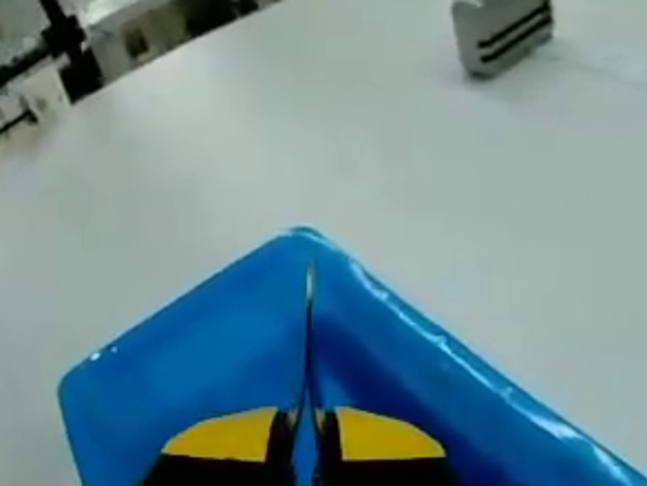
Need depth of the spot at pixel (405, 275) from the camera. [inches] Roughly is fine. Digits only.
9
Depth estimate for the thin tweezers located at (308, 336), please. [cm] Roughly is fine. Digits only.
20
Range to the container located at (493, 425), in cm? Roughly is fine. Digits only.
13
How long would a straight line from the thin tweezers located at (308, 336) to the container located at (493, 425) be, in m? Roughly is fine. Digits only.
0.09
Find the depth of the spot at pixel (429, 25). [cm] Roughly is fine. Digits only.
47
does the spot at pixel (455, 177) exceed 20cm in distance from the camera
Yes
